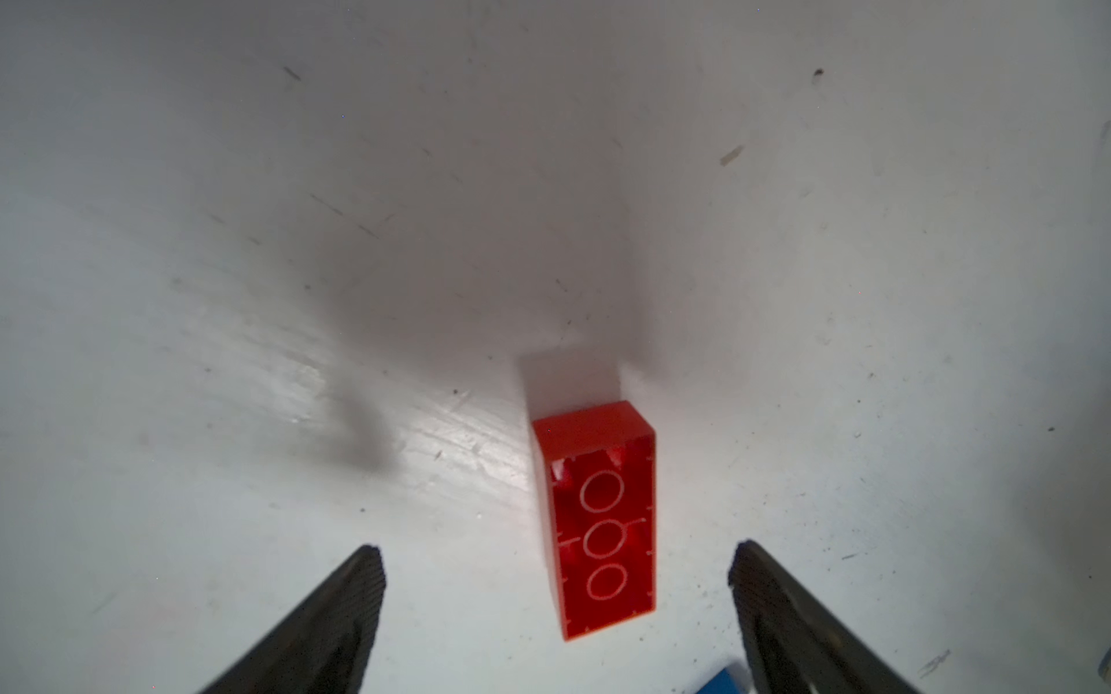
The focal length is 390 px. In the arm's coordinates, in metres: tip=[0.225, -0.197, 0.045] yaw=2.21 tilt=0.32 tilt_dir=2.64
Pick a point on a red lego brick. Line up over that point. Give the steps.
Red lego brick: at (601, 523)
Where the gripper would land: (523, 469)
Offset right in the image ≈ 0.018 m
Offset up in the image ≈ -0.006 m
Image right, in the arm's axes = (cos(yaw), sin(yaw)) = (cos(2.21), sin(2.21)) = (-0.597, 0.803)
Image up, in the arm's axes = (-sin(yaw), cos(yaw)) = (-0.803, -0.597)
Move = offset right × image right + offset up × image up = 0.018 × (-0.597, 0.803) + (-0.006) × (-0.803, -0.597) = (-0.006, 0.018) m
Goal = tip + move = (0.225, -0.197) + (-0.006, 0.018) = (0.219, -0.179) m
Length of the move = √((-0.006)² + 0.018²) = 0.019 m
Lined up already (within 0.02 m)? 0.019 < 0.02, so yes
